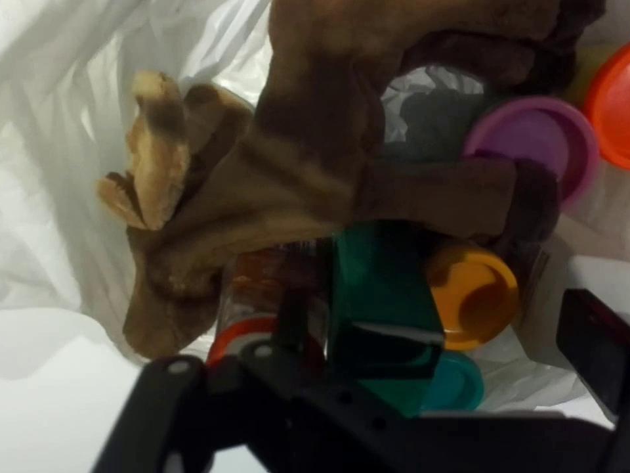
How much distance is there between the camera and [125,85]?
201mm

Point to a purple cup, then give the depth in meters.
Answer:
(533, 140), 0.185 meters

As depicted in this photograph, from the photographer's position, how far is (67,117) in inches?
6.90

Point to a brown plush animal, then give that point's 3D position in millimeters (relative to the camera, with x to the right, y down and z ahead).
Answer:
(316, 132), at (1, -39, 181)

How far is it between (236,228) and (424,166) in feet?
0.257

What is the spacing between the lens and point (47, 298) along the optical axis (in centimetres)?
18.2

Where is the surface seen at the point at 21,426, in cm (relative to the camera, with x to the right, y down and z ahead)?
(-19.3, 12.5, 33.0)

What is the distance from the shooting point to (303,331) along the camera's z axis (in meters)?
0.132

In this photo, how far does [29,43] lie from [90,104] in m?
0.046

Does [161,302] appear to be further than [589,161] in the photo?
Yes

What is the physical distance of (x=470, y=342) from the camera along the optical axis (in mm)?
220

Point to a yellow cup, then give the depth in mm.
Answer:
(477, 298), 219 mm

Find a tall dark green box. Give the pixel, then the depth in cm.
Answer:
(382,290), 18.2 cm

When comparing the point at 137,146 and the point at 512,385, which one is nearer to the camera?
the point at 137,146

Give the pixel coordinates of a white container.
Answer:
[608,283]

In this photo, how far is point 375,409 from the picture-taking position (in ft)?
0.288

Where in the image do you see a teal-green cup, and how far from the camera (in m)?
(457,384), 0.227 m

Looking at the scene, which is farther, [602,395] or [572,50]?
[572,50]

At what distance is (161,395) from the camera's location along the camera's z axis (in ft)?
0.329

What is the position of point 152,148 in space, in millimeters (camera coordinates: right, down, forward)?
(-60, -33, 183)

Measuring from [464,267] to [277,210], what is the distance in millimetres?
88

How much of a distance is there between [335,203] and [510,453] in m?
0.116

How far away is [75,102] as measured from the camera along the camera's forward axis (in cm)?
17.6
